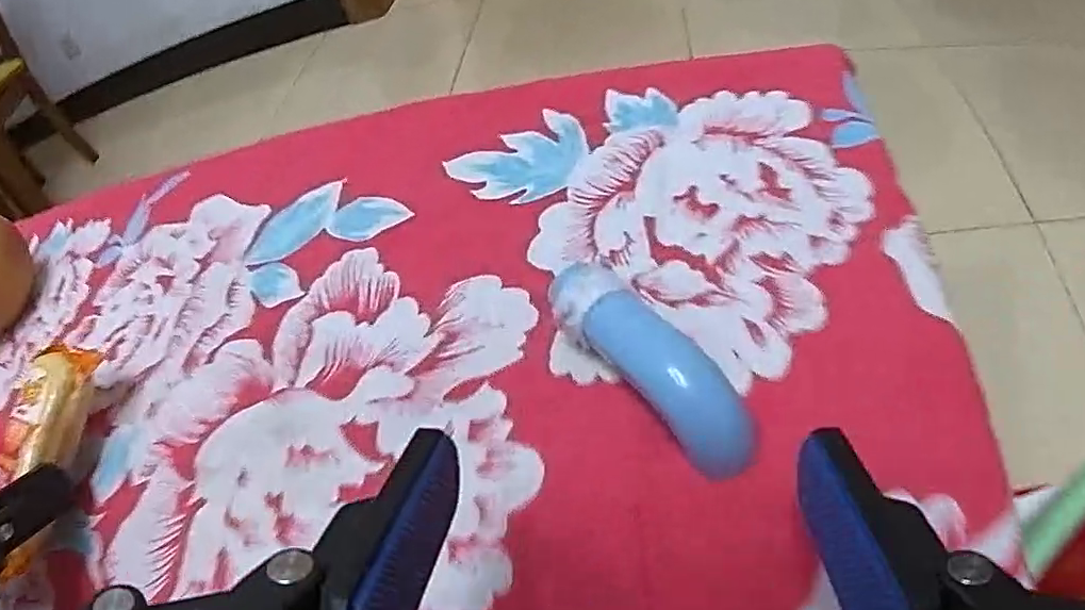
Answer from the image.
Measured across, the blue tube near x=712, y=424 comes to 18 mm.
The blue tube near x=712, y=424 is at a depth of 149 mm.
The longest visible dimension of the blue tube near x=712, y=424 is 71 mm.
